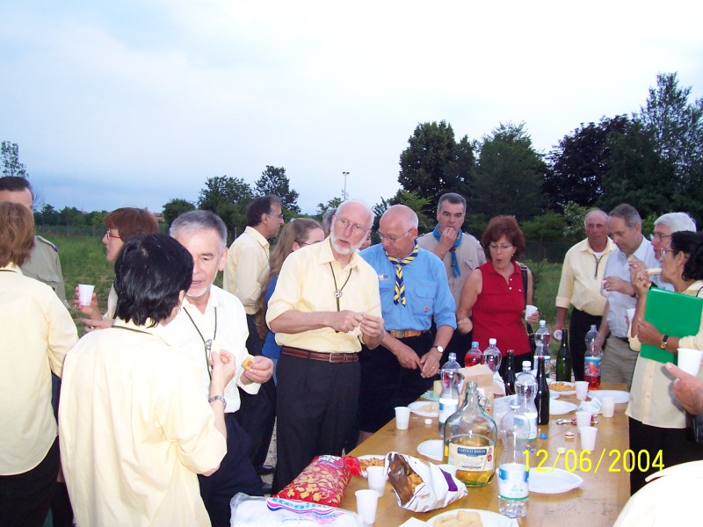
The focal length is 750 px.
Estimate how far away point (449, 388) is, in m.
2.935
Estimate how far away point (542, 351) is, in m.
4.190
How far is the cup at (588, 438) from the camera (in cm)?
281.1
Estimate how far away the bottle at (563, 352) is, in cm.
401.1
